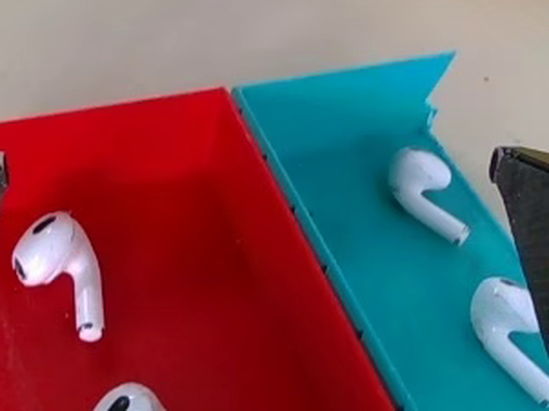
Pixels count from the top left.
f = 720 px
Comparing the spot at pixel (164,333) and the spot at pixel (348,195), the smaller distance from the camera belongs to the spot at pixel (164,333).
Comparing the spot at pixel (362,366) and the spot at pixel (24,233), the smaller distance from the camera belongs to the spot at pixel (362,366).
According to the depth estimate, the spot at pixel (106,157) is 21 centimetres from the camera.
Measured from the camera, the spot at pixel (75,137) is 20 centimetres away.
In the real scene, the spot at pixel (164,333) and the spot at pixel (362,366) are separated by 6 centimetres, point to point.
